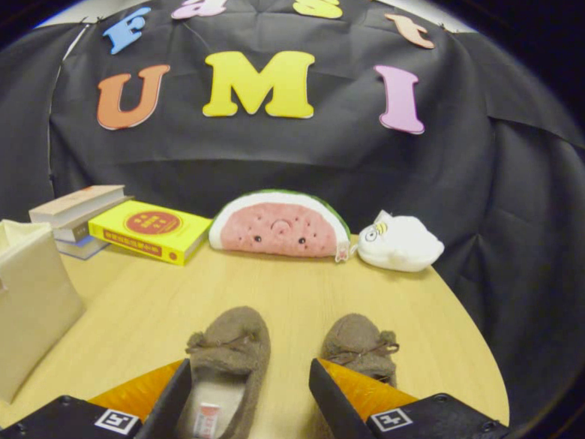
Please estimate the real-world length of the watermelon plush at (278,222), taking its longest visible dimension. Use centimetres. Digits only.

28.4

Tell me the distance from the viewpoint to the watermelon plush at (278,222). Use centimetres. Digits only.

47.9

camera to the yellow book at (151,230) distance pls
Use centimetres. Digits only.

51.1

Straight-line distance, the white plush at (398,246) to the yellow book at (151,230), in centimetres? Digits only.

53.9

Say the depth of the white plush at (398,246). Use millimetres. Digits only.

441

